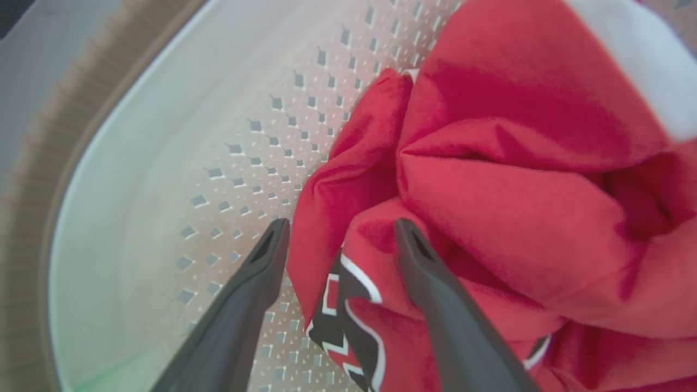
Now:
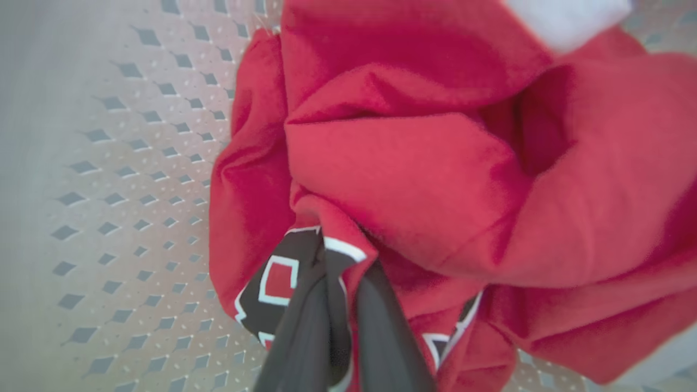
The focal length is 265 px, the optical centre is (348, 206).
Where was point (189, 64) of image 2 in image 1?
[333, 85]
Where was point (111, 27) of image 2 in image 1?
[305, 43]
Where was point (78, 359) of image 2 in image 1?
[183, 319]
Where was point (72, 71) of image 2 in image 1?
[265, 69]
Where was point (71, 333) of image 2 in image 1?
[181, 293]
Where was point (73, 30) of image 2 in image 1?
[282, 37]
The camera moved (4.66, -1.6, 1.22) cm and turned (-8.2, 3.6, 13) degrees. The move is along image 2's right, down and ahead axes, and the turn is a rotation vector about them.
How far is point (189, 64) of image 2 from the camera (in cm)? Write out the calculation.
Same point in image 1: (333, 85)
Lens distortion: small
Without the rotation = (333, 85) rotated by (8.2, -3.6, -13) degrees = (281, 44)
Disparity in x = 281 - 189 = 92 px
Pixels from centre = 281 - 348 = -67 px
Depth = (focal length * move right - pixels from centre * move ahead) / disparity = (265 * 4.66 - (-67) * 1.22) / 92 = (1234.9 - (-81.74)) / 92 = 1316.64 / 92 = 14.3 cm
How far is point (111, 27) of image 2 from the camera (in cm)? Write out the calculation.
Same point in image 1: (305, 43)
Lens distortion: too large to triangulate
Estimated depth: about 9.7 cm
